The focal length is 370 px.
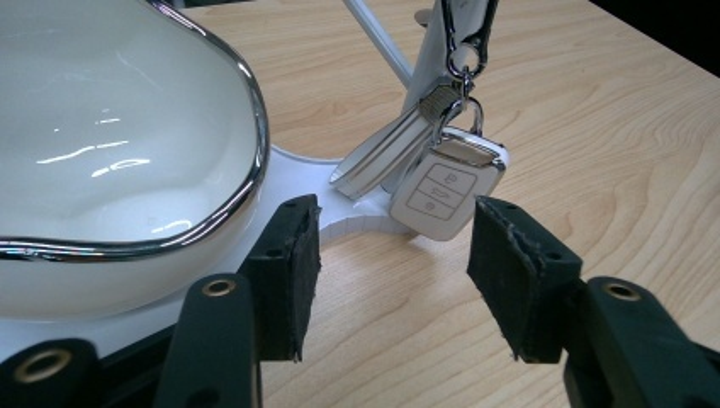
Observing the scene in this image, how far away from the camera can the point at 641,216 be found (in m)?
0.26

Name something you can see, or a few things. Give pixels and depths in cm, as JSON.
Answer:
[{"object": "bowl", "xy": [102, 145], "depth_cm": 17.8}, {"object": "silver key", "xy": [386, 152], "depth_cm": 18.3}, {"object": "white car key fob", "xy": [442, 187], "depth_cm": 17.4}]

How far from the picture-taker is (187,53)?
0.543ft

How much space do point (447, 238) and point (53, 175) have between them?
19.4 cm

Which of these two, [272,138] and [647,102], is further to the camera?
[647,102]

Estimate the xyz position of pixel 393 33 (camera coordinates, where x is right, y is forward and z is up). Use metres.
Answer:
(0.032, 0.363, 0.169)

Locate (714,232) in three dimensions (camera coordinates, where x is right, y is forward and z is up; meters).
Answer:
(0.250, 0.259, -0.020)

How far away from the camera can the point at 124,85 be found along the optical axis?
6.83 inches

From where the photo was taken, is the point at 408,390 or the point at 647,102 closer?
the point at 408,390

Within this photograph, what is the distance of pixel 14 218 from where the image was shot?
6.38 inches

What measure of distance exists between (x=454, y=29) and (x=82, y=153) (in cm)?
17.7

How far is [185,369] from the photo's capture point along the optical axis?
0.167 ft

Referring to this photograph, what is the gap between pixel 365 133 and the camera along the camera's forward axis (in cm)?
27.2

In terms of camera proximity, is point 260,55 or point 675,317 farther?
point 260,55

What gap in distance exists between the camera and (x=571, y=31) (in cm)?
42.1

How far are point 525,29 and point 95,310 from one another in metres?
0.46

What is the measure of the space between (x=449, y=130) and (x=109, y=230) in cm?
16.7

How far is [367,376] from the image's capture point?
6.80 inches
